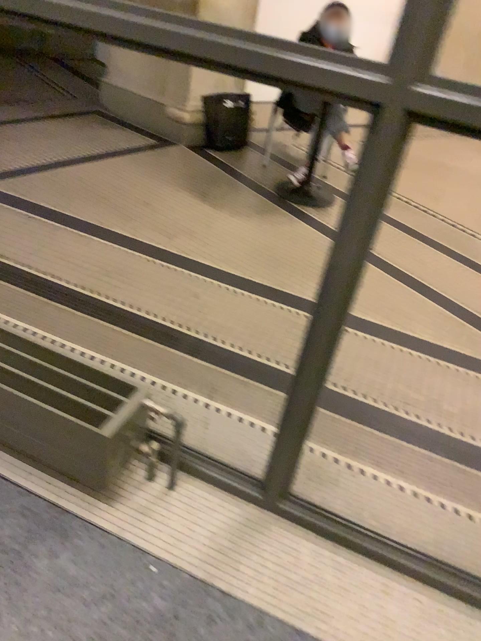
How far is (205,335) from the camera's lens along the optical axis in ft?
7.20

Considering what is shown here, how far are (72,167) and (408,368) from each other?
2558 mm

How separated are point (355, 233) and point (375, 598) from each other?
945 millimetres

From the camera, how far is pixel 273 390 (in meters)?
1.98

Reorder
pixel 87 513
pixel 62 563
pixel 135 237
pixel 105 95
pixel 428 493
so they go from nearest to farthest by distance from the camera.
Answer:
pixel 62 563 → pixel 87 513 → pixel 428 493 → pixel 135 237 → pixel 105 95

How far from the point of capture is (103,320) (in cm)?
215

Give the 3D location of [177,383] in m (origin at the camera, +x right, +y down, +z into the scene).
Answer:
(-0.23, 0.25, 1.94)

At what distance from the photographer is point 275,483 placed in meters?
1.45

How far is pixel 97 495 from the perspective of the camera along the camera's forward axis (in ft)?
4.78

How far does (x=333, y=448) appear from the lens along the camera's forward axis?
1775 millimetres

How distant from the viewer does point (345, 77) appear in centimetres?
93

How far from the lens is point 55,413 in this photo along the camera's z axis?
4.37 ft

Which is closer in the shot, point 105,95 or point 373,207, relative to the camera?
point 373,207

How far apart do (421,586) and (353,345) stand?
0.83 meters

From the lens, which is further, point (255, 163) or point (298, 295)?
point (255, 163)

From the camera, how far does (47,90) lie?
16.1 ft

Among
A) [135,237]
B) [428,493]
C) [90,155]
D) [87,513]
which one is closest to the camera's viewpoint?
[87,513]

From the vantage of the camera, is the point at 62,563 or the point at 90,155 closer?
the point at 62,563

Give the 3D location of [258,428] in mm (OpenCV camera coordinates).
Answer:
(63, 391, 1812)

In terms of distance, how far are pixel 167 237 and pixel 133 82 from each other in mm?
2036

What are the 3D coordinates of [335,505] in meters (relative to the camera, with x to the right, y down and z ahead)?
(0.29, 0.58, 1.60)

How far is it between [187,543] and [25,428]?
535mm

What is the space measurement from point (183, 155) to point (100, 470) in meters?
3.02
